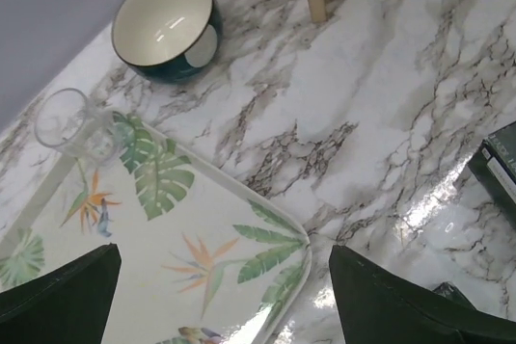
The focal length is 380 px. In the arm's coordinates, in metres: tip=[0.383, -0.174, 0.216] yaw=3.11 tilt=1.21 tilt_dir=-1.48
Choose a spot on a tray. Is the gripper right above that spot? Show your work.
Tray: pixel (216, 260)
Where the gripper would land: (305, 295)
Offset right in the picture ≈ -0.079 m
Offset up in the picture ≈ 0.033 m
Picture right, in the arm's axes = (cos(yaw), sin(yaw)) = (cos(3.11), sin(3.11)) = (-1.000, 0.032)
Picture up, in the arm's axes = (-sin(yaw), cos(yaw)) = (-0.032, -1.000)
Move = offset right · picture right + offset up · picture up = -0.079 · (-1.000, 0.032) + 0.033 · (-0.032, -1.000) = (0.078, -0.036) m
Goal = tip + move = (0.383, -0.174) + (0.078, -0.036) = (0.461, -0.210) m
Length of the move = √(0.078² + (-0.036)²) = 0.086 m
Lined up (within 0.02 m)? 0.086 ≥ 0.02, so no
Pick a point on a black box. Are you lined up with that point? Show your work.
Black box: pixel (508, 164)
Where the gripper would land: (305, 295)
Offset right in the picture ≈ 0.151 m
Offset up in the picture ≈ 0.076 m
Picture right, in the arm's axes = (cos(yaw), sin(yaw)) = (cos(3.11), sin(3.11)) = (-1.000, 0.032)
Picture up, in the arm's axes = (-sin(yaw), cos(yaw)) = (-0.032, -1.000)
Move = offset right · picture right + offset up · picture up = 0.151 · (-1.000, 0.032) + 0.076 · (-0.032, -1.000) = (-0.153, -0.071) m
Goal = tip + move = (0.383, -0.174) + (-0.153, -0.071) = (0.230, -0.245) m
Length of the move = √((-0.153)² + (-0.071)²) = 0.169 m
Lined up (within 0.02 m)? 0.169 ≥ 0.02, so no
